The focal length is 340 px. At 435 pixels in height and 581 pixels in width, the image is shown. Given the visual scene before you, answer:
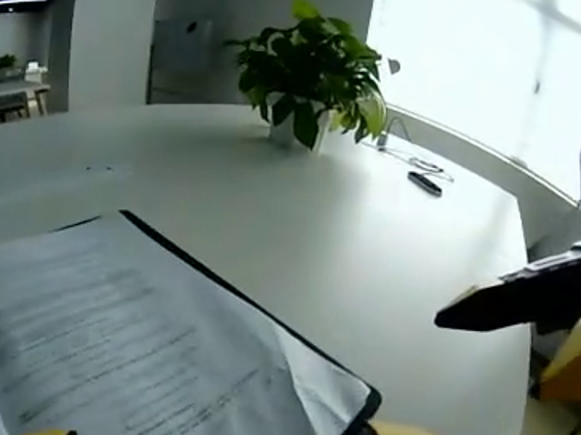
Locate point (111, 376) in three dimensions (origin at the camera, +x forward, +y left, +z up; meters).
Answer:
(0.151, 0.097, -0.086)

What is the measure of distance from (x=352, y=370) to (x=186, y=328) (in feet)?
0.401

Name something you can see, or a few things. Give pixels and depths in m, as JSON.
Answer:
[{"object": "potted plant", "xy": [311, 75], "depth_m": 0.673}]

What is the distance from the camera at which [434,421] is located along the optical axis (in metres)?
0.194

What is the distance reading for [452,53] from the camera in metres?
1.939

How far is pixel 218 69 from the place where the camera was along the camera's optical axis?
2948mm

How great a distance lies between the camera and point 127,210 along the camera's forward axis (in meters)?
0.349

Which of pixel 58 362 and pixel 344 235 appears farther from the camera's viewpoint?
pixel 344 235

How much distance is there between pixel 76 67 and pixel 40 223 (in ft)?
8.289

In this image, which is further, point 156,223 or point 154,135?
point 154,135

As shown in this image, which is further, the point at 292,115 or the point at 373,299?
the point at 292,115

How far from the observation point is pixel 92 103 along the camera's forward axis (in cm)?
231.5

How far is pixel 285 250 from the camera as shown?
1.148 ft

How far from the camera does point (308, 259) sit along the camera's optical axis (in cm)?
34.6

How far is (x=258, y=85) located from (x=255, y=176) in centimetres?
31.2

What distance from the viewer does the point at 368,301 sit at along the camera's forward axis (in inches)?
12.05

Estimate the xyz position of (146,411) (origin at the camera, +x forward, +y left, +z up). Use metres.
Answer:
(0.139, 0.071, -0.098)

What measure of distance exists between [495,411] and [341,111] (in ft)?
2.320
